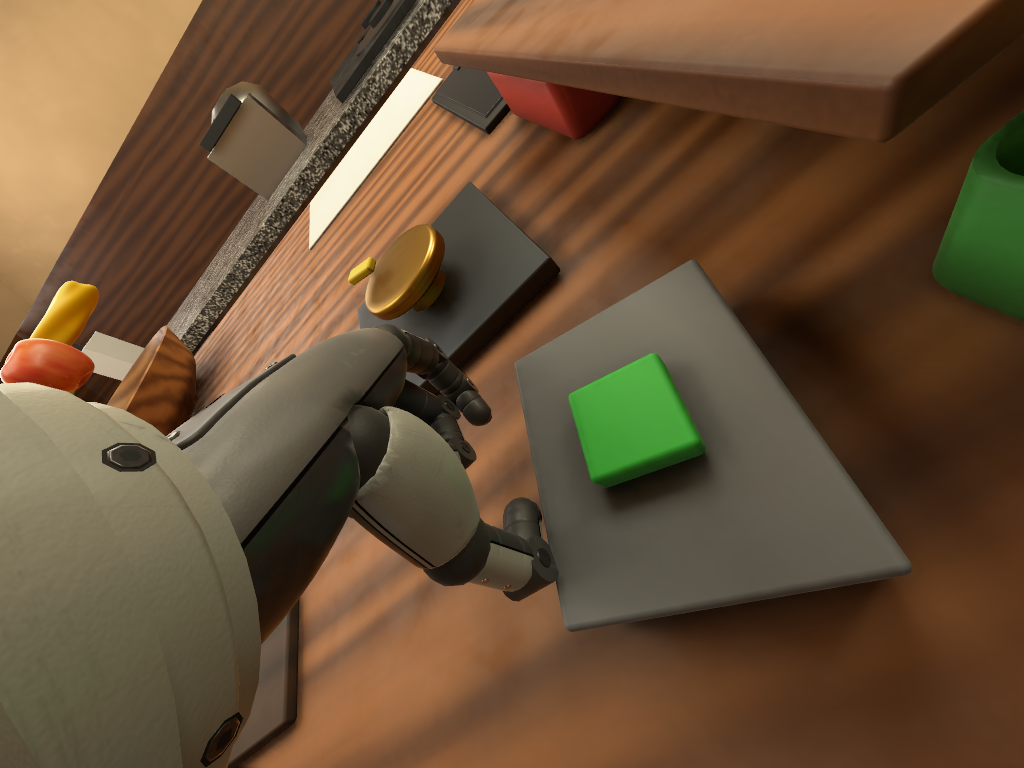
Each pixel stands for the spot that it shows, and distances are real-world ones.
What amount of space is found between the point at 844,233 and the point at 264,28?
91.48 inches

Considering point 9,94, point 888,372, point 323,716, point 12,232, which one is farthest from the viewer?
point 12,232

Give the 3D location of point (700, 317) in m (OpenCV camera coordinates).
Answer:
(0.060, -0.021, 0.115)

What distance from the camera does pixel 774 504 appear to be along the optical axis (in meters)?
0.086

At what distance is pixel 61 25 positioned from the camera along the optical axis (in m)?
1.402

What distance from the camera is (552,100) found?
0.777 feet

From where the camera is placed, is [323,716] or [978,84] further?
[323,716]

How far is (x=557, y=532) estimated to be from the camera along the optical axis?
0.116 meters

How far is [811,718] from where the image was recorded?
0.092 meters

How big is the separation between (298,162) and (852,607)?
161.8 centimetres

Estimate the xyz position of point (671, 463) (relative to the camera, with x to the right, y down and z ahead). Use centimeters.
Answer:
(4.4, 2.2, 10.0)

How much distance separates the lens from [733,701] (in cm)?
10.2

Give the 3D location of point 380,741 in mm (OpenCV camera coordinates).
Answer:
(-60, 163, 164)

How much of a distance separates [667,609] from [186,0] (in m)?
2.532

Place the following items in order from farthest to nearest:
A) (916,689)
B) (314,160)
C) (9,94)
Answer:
(9,94)
(314,160)
(916,689)

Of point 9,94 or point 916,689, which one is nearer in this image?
point 916,689

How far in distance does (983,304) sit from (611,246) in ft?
0.446

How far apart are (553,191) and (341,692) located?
327mm

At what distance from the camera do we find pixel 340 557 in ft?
0.771

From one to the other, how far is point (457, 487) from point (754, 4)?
132 millimetres

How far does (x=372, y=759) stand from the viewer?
0.535ft

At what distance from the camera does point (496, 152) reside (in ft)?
1.092

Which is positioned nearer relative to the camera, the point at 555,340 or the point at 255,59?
the point at 555,340
